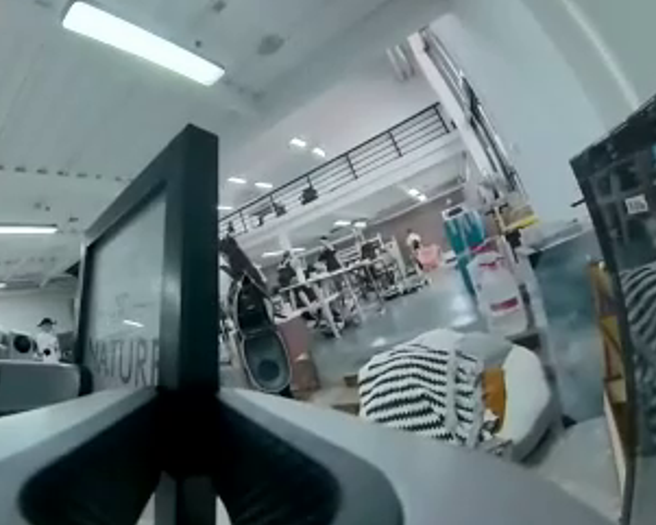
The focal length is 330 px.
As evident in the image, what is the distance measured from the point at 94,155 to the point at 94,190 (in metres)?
0.605

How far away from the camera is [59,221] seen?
11.307ft

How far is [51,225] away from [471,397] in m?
4.442

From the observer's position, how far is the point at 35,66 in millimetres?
1314

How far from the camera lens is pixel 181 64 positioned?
1.684m

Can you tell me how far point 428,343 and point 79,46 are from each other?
2.742m

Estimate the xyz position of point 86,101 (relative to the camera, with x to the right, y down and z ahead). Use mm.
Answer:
(-1804, -1290, 1884)

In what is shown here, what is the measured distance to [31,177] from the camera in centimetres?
228.4

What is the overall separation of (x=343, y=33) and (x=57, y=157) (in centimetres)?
299.4

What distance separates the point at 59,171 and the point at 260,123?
7.329ft

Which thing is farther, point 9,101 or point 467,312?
point 467,312

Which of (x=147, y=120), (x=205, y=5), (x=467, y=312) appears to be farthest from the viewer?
(x=467, y=312)

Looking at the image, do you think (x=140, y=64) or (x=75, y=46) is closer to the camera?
(x=75, y=46)

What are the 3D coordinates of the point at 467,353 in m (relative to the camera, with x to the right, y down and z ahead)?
(0.701, 0.446, 1.704)

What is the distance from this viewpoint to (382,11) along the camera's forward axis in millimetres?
2488

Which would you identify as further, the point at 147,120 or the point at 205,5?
the point at 147,120

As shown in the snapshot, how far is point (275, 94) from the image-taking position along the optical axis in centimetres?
295.6

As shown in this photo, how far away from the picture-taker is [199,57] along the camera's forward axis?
5.601 ft

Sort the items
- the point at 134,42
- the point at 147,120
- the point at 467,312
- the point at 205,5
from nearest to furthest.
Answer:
the point at 134,42
the point at 205,5
the point at 147,120
the point at 467,312

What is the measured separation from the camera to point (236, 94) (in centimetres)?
267.1

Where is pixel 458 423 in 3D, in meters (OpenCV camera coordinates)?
(0.552, 0.634, 1.341)

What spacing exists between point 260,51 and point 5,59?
5.608 ft

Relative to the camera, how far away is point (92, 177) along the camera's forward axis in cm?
297.0
